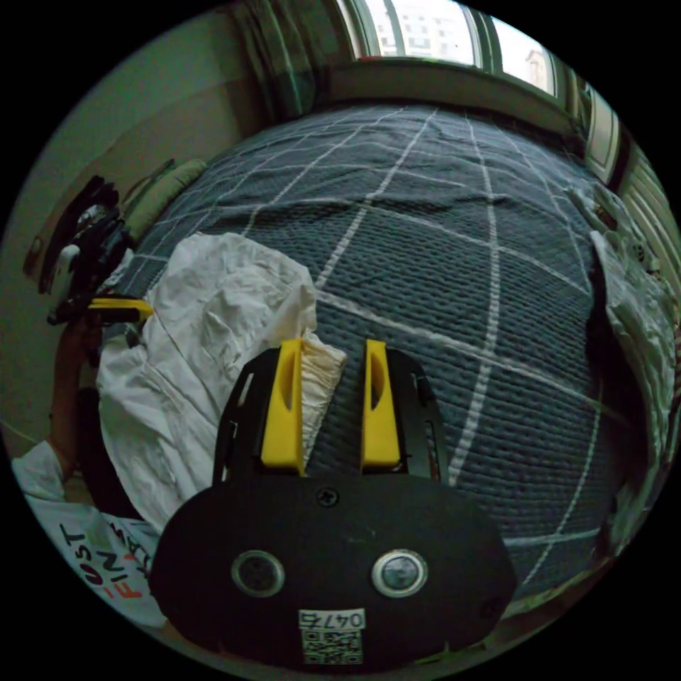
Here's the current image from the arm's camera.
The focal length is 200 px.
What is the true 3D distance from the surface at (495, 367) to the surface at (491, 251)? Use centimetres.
18.8 cm
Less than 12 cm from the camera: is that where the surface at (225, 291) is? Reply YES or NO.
NO
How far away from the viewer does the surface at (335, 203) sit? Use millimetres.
312 mm
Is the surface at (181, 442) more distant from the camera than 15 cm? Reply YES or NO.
YES
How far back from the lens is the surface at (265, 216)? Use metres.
0.340 m
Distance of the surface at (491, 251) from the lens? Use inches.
9.3 in
